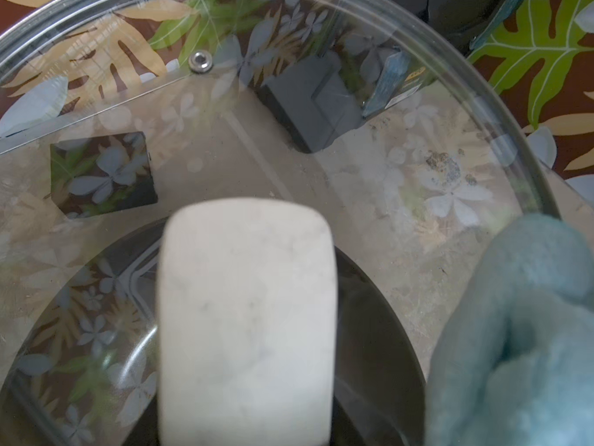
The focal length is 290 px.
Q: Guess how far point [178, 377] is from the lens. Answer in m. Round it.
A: Approx. 0.06 meters.
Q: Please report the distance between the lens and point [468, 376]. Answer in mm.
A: Approx. 85 millimeters.
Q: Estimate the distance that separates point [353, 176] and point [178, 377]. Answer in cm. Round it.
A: Approx. 40 centimeters.
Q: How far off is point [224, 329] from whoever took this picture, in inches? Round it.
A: Approx. 2 inches.
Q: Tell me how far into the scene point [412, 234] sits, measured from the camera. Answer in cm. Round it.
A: Approx. 42 centimeters.
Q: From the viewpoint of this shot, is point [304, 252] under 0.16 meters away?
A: Yes.
